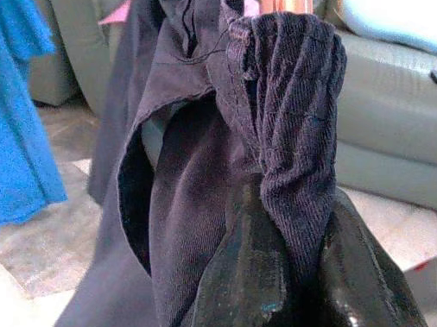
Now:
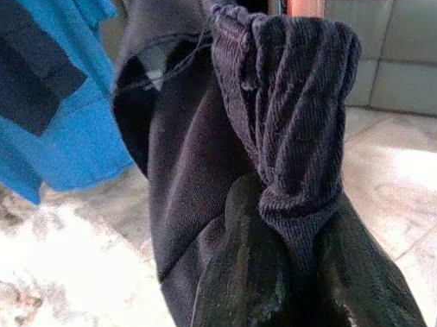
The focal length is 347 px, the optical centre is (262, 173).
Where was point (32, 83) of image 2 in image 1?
out of view
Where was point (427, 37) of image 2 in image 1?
hidden
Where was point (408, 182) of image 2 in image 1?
hidden
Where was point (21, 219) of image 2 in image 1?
out of view
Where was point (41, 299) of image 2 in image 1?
out of view
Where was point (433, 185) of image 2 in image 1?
hidden
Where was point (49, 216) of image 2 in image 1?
out of view
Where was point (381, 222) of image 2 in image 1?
hidden
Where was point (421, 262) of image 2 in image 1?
hidden
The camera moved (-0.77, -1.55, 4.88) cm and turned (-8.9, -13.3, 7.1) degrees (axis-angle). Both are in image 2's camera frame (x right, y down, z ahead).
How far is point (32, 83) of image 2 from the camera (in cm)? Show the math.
Same point in image 1: out of view, so can't triangulate
Depth ~ 63.7 cm
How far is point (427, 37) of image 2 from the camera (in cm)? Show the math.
Same point in image 1: hidden, so can't triangulate
Depth ~ 83.2 cm
